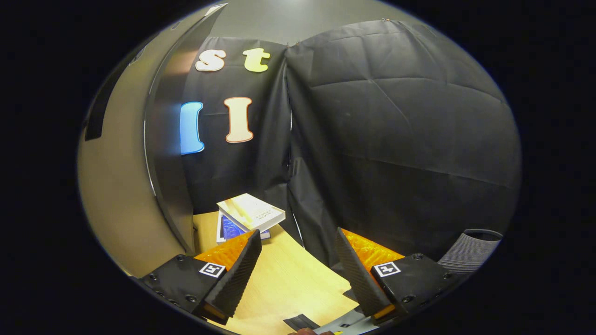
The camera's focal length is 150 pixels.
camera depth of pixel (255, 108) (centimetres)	75
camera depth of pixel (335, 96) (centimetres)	56
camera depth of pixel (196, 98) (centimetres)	51
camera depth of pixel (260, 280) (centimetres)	32
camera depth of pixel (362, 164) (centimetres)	56
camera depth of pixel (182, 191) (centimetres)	37
